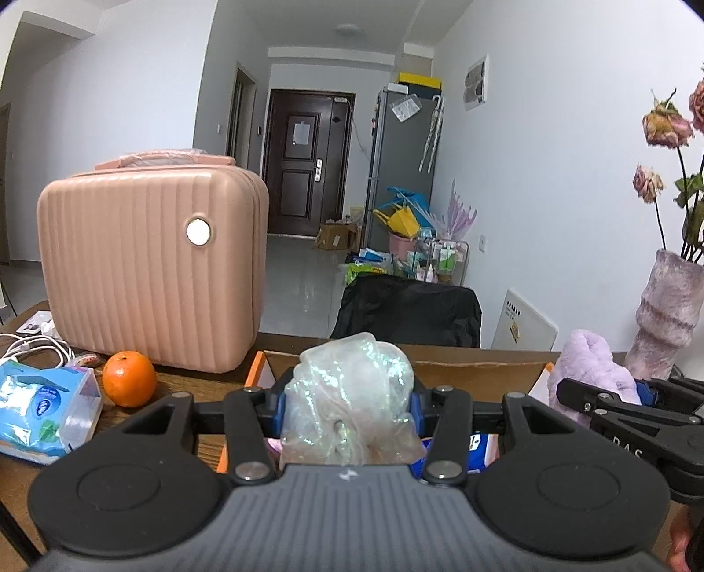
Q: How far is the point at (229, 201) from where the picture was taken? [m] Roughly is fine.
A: 0.28 metres
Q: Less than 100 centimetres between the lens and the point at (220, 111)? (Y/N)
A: N
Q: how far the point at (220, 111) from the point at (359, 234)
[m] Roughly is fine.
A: 2.18 metres
